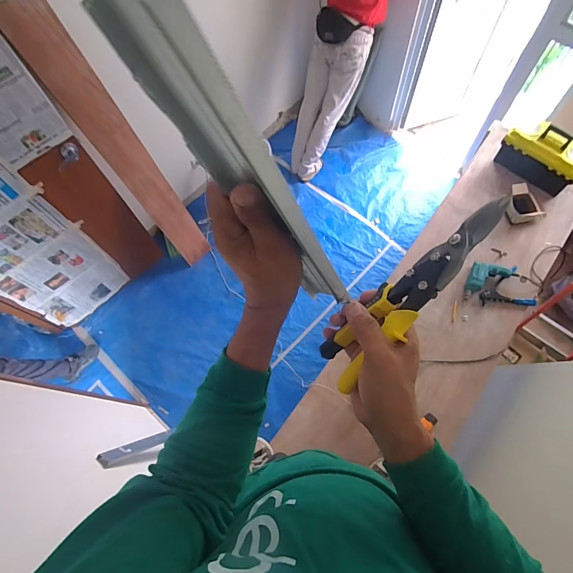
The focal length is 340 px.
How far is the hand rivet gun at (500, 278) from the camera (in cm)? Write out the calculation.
Opposite edges: (478, 298), (536, 300)
Physical size ≈ 28.1 cm
Size in the image = √((536 − 478)² + (300 − 298)²) = 58 px
Distance = focal length × physical size ÷ size in the image = 340 × 28.1 ÷ 58 = 164.7 cm
